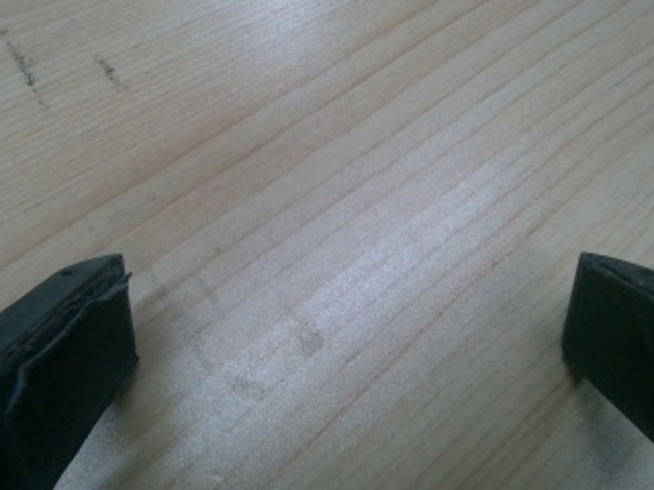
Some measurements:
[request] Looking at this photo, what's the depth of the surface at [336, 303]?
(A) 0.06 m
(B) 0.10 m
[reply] (B)
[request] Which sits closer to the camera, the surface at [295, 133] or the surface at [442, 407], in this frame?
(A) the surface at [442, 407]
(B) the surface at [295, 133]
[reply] (A)
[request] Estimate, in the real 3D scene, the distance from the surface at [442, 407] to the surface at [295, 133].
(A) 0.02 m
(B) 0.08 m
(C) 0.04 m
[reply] (B)
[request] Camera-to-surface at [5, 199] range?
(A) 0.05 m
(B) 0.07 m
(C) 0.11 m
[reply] (C)
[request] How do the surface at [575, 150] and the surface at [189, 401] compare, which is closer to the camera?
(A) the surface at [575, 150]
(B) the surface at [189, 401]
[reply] (B)
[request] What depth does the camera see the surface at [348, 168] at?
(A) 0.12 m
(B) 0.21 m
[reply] (A)
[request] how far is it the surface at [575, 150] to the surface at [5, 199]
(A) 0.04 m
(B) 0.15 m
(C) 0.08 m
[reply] (B)
